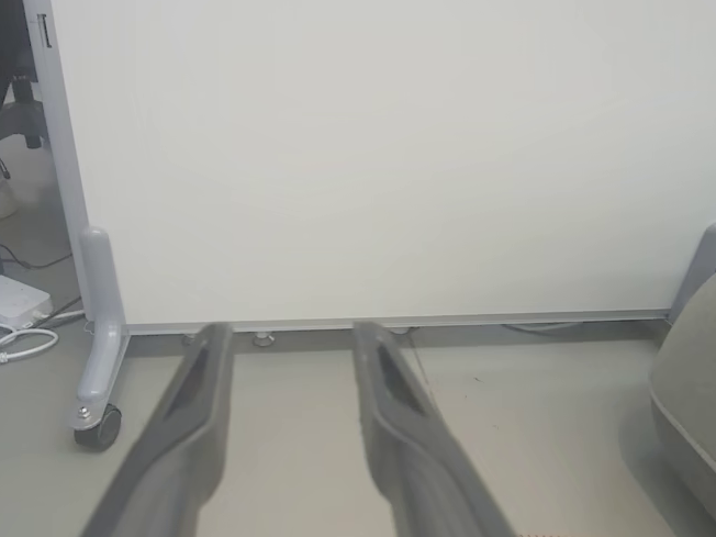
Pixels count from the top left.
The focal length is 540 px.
When you look at this picture and think about how far things are from the camera, which would you say is nearer, the spot at (708, 319) or the spot at (638, 463)? Reply in plain English.
In the comparison between the spot at (708, 319) and the spot at (638, 463), the closer to the camera is the spot at (708, 319).
Find out if the spot at (539, 297) is farther than 70 centimeters from the camera
yes
Report the depth value at the spot at (101, 192). Round it. Reply in plain English.
From the lens, the spot at (101, 192) is about 68 centimeters away.
What's the camera's distance to the spot at (679, 525)? Round it. Reply in plain English.
The distance from the camera to the spot at (679, 525) is 67 centimeters.
